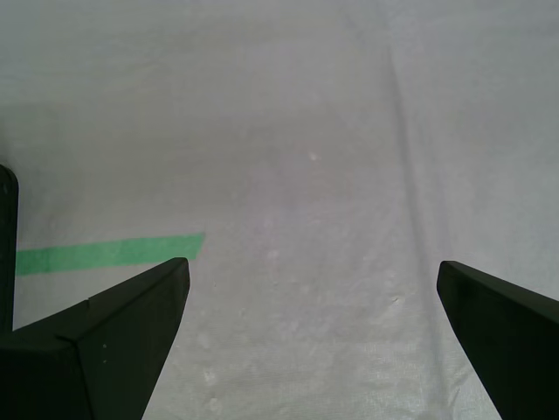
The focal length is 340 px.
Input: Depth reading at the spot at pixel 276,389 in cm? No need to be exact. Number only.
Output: 24
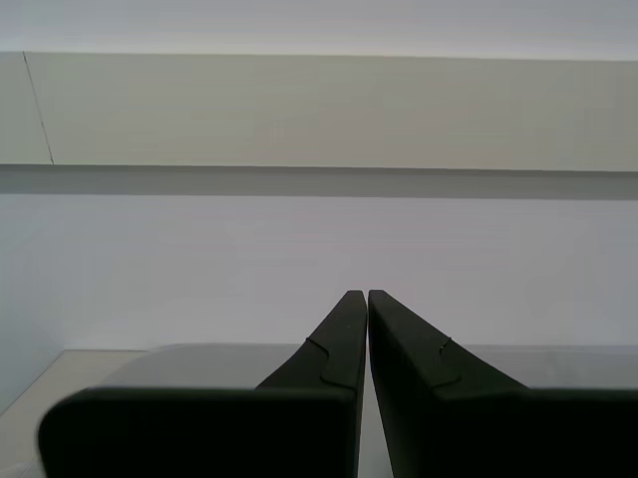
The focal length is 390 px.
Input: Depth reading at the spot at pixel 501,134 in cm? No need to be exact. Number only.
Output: 43
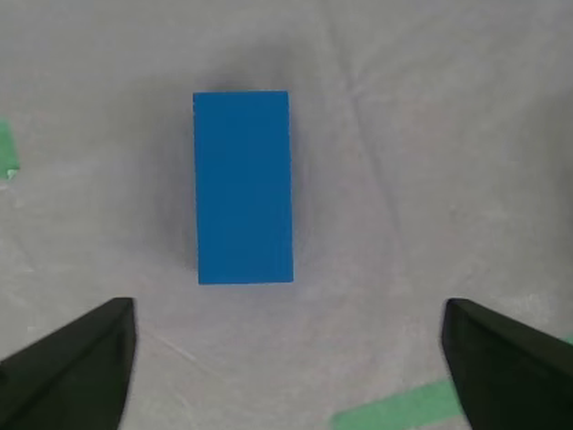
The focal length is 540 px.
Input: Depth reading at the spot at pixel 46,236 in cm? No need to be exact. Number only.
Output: 25
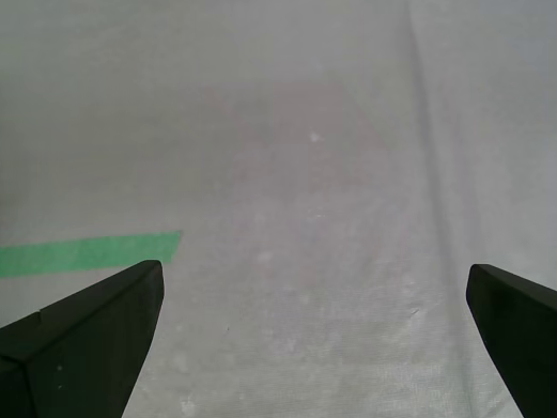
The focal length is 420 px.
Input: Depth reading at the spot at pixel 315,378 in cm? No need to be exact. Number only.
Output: 24
